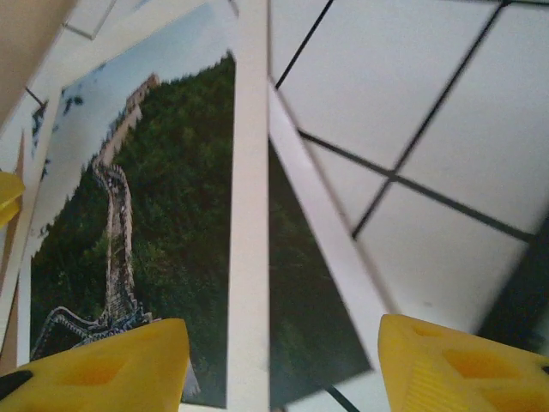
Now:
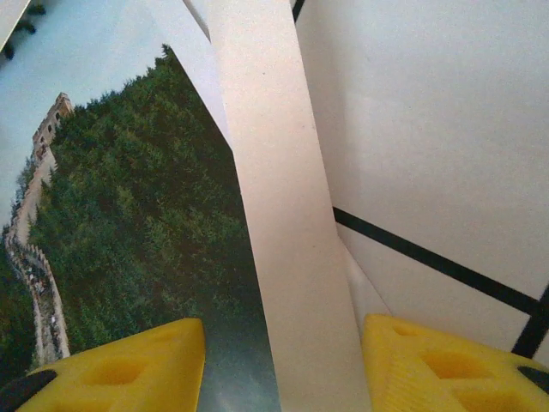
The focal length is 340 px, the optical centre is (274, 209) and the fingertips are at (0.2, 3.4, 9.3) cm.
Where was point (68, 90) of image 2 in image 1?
[158, 71]
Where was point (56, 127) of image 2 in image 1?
[145, 93]
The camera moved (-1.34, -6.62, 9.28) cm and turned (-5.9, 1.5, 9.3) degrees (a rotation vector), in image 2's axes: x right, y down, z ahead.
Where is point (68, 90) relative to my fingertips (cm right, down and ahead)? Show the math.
In image 1: (158, 71)
Lens distortion: small
Without the rotation = (158, 71) rotated by (5.9, -1.5, -9.3) degrees = (117, 50)
Shift in x = 117 - 68 = 49 px
Pixels from centre = 117 - 274 = -157 px
Depth = (focal length * move right - pixels from centre * move ahead) / shift = (340 * (-1.34) - (-157) * 9.28) / 49 = (-455.6 - (-1456.96)) / 49 = 1001.36 / 49 = 20.4 cm
Right of the camera ≈ -12.5 cm
Down from the camera ≈ -7.2 cm
From the fingertips = (right, down, depth) - fingertips = (-12.5, -7.2, 20.4) - (0.2, 3.4, 9.3) = (-12.7, -10.6, 11.1) cm
Would closing now pinch that exact spot? no
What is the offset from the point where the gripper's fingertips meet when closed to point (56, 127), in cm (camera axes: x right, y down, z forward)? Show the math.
In image 1: (145, 93)
Lens distortion: small
Without the rotation = (145, 93) rotated by (5.9, -1.5, -9.3) degrees = (109, 76)
Shift in x = 109 - 56 = 53 px
Pixels from centre = 109 - 274 = -165 px
Depth = (focal length * move right - pixels from centre * move ahead) / shift = (340 * (-1.34) - (-165) * 9.28) / 53 = (-455.6 - (-1531.2)) / 53 = 1075.6 / 53 = 20.3 cm
Right of the camera ≈ -13.2 cm
Down from the camera ≈ -4.9 cm
From the fingertips = (right, down, depth) - fingertips = (-13.2, -4.9, 20.3) - (0.2, 3.4, 9.3) = (-13.4, -8.3, 11.0) cm
Would closing now pinch that exact spot? no
